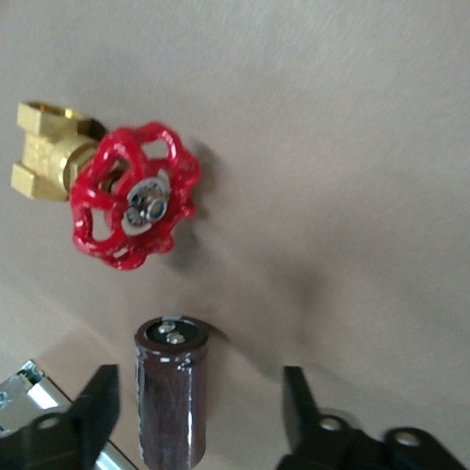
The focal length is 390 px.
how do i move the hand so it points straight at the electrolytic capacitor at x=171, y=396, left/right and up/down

1.0 cm left, 0.7 cm up

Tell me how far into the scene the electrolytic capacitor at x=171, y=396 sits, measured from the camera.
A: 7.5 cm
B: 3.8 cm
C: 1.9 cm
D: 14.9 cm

D: 14.9 cm

